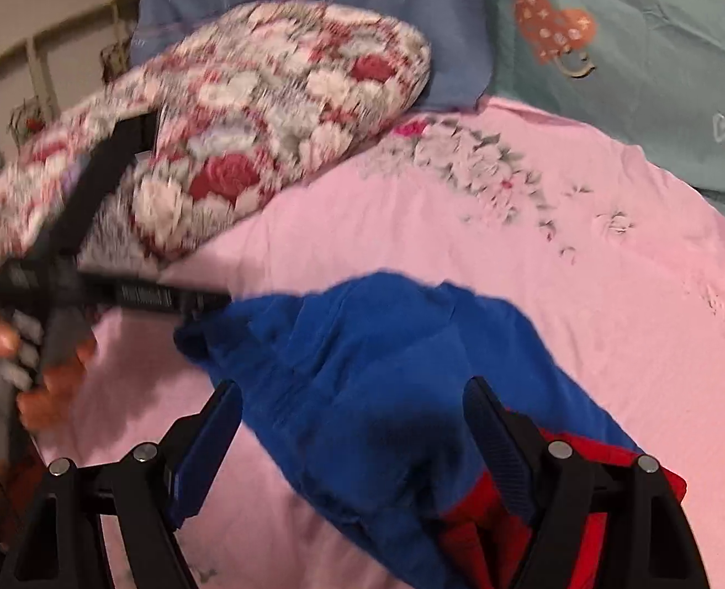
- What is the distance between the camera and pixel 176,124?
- roughly 12.8 inches
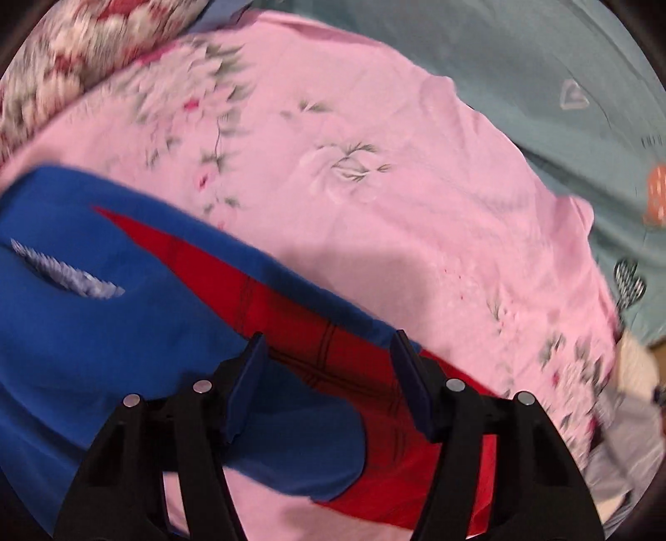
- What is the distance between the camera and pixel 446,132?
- roughly 9.2 inches
